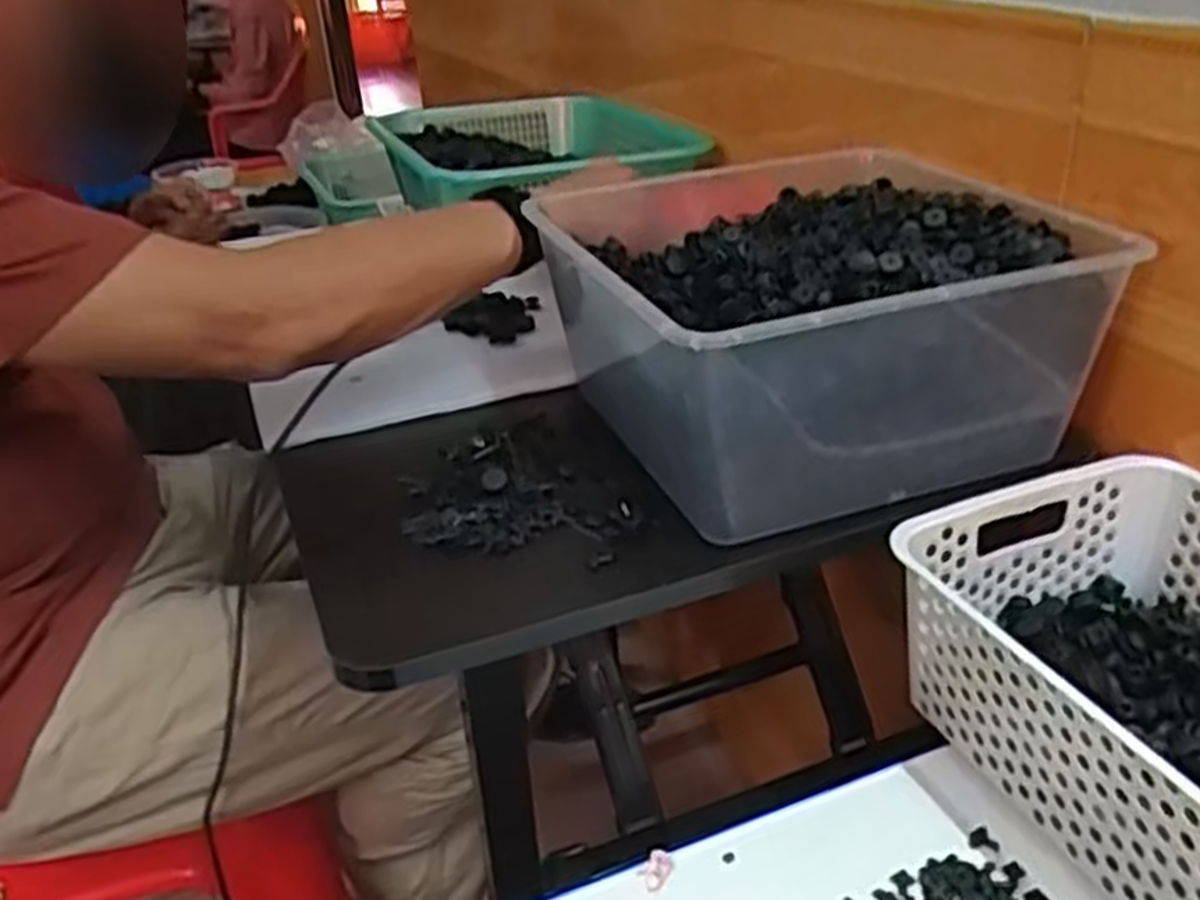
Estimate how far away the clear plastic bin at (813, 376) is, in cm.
71.8
